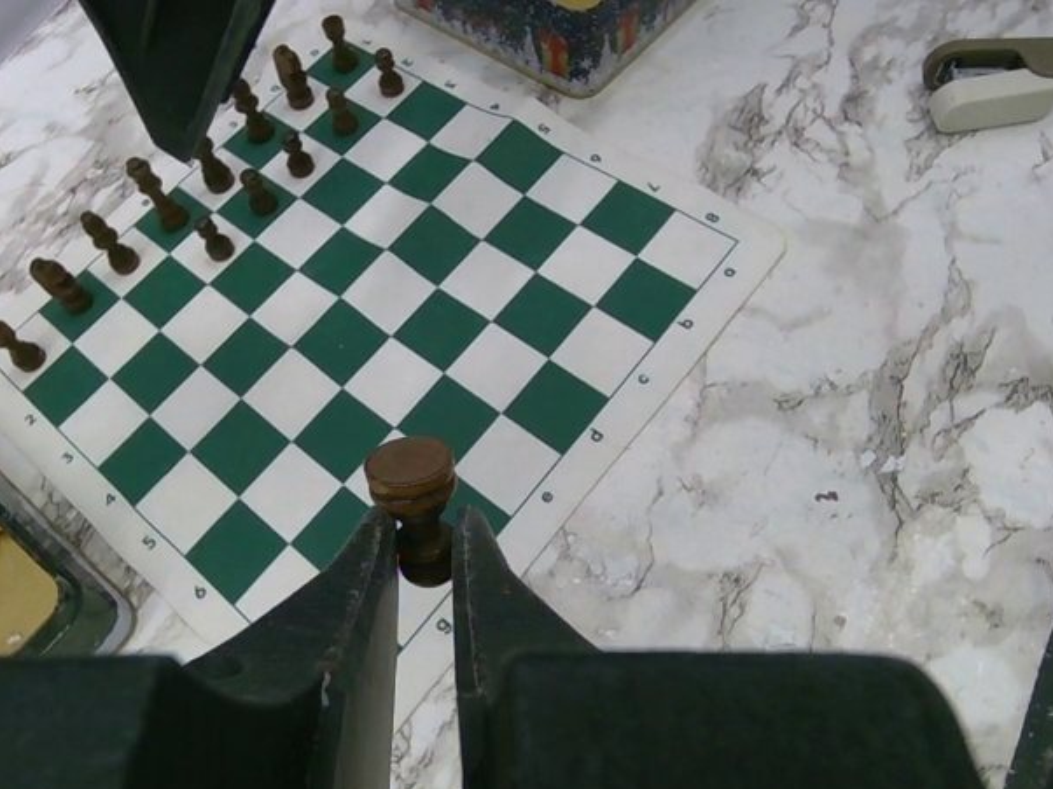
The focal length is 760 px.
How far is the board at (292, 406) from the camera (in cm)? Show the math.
True span ≈ 33.3 cm
Edge pixels: (134, 566), (573, 126)
Span in the image = √((573 - 134)² + (566 - 126)²) = 622 px
Distance = focal length × true span / span in the image = 760 × 33.3 / 622 = 40.7 cm
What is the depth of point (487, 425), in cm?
36.4
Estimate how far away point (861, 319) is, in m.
0.36
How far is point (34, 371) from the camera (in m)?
0.42
